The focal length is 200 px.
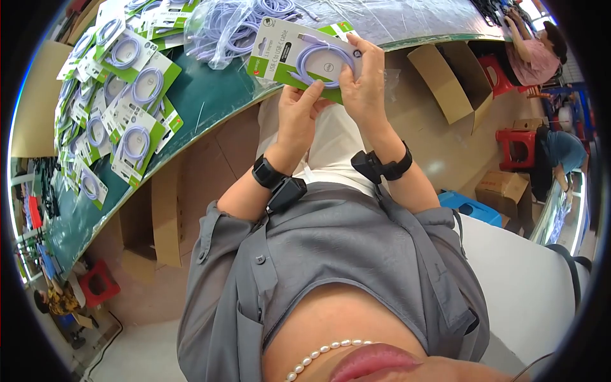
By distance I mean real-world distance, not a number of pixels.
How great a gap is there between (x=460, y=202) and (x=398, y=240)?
107.4cm

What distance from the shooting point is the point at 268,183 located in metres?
0.306

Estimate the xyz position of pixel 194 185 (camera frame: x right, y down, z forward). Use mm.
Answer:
(-636, -7, 1005)

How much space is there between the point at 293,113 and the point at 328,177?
218 mm

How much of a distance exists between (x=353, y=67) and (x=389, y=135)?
11.3cm

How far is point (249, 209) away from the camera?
0.335m

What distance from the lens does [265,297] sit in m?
0.165

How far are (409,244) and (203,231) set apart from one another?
0.290 metres

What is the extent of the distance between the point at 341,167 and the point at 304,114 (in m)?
0.278

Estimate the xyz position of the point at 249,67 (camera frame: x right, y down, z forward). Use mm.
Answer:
(-84, -183, 253)

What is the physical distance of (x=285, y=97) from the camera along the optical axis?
10.94 inches

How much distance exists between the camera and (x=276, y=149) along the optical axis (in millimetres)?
291

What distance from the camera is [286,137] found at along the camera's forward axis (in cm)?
27.9

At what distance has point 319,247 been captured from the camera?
223 millimetres

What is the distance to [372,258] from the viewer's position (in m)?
0.191

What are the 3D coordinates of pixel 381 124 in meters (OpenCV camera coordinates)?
(0.106, -0.086, 0.245)

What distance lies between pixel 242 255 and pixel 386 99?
112.9 cm

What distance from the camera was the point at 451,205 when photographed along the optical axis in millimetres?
883
